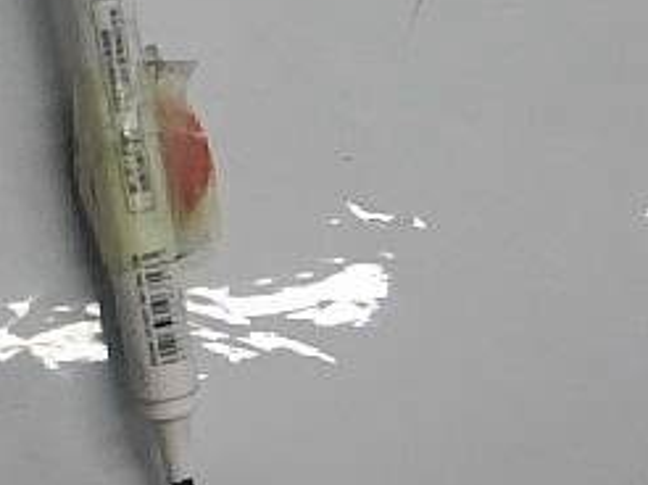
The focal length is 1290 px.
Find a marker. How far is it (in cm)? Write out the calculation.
Position in the image: (119, 127)
Edges: (77, 192), (166, 178)
Apparent span = sqrt((166 - 77)^2 + (192 - 178)^2) = 90 px
Actual span ≈ 1.9 cm
Depth = focal length * actual span / apparent span = 1290 * 1.9 / 90 = 27.2 cm
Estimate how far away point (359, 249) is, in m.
0.298
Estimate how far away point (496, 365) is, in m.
0.304
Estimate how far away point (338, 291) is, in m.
0.297
